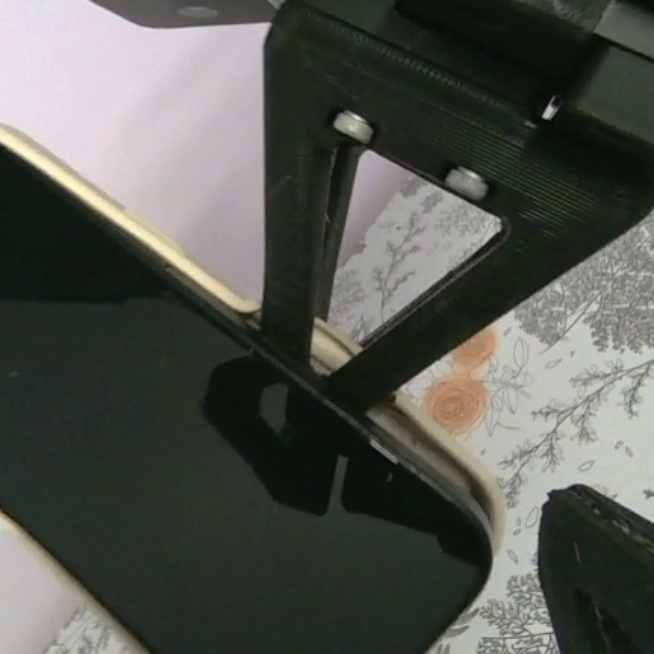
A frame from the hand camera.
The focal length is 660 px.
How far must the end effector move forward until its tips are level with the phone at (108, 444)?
0.044 m

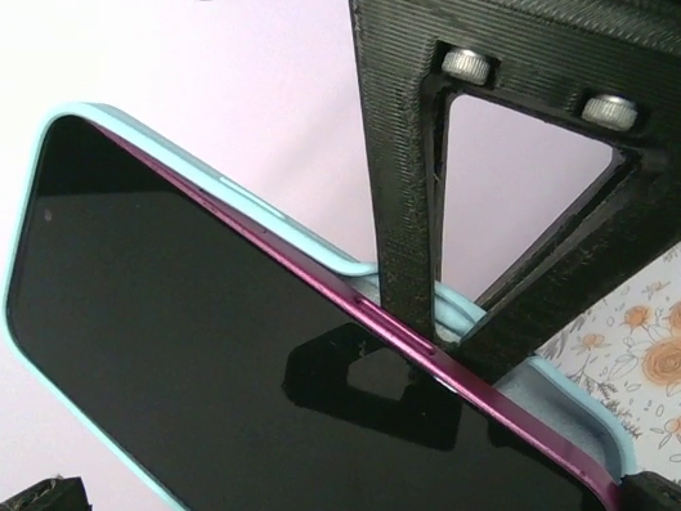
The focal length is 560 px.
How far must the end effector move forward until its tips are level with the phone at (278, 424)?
0.020 m

